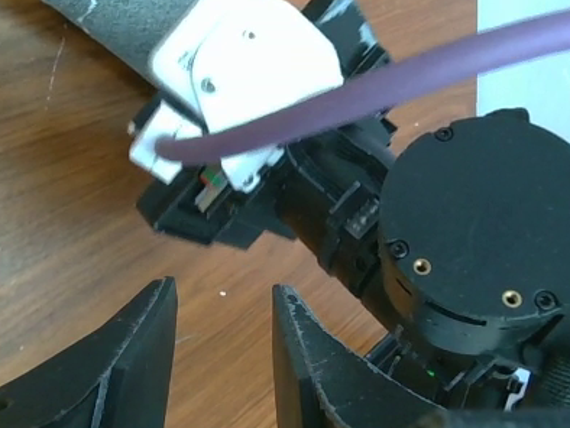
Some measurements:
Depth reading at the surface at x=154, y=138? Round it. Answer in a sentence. From the lens, the surface at x=154, y=138 is about 7 inches away.
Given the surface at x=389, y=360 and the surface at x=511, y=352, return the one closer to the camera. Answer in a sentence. Checking the surface at x=389, y=360 against the surface at x=511, y=352, the one with less depth is the surface at x=511, y=352.
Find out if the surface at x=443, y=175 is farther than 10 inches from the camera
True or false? False.
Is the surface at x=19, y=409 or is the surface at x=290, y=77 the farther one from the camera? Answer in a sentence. Seen from the camera, of the surface at x=19, y=409 and the surface at x=290, y=77 the further one is the surface at x=290, y=77.
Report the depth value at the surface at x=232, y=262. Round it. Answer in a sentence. From the viewpoint of this photo, the surface at x=232, y=262 is 16 inches away.
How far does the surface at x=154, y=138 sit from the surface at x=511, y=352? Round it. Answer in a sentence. The Euclidean distance from the surface at x=511, y=352 to the surface at x=154, y=138 measures 5 inches.
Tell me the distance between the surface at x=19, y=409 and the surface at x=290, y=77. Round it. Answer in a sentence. From the surface at x=19, y=409 to the surface at x=290, y=77 it is 5 inches.
